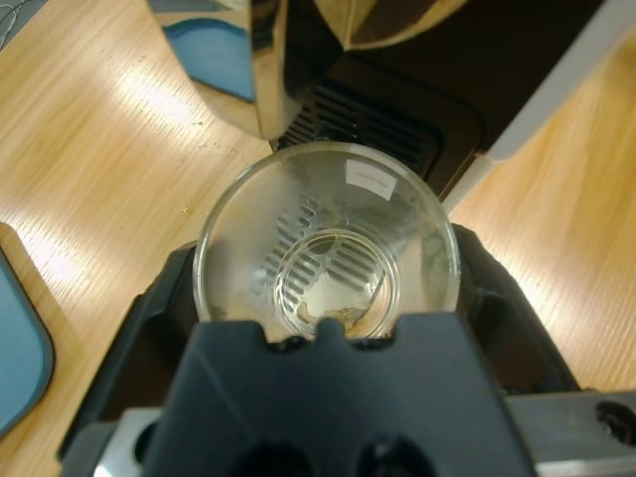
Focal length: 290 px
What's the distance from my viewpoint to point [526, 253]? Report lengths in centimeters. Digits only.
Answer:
18.2
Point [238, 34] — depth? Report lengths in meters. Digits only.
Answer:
0.041
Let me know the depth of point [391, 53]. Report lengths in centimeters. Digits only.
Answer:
6.5
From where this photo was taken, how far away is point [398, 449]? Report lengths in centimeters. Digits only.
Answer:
4.2
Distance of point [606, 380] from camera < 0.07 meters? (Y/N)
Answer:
N
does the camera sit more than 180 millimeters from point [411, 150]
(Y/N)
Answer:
N
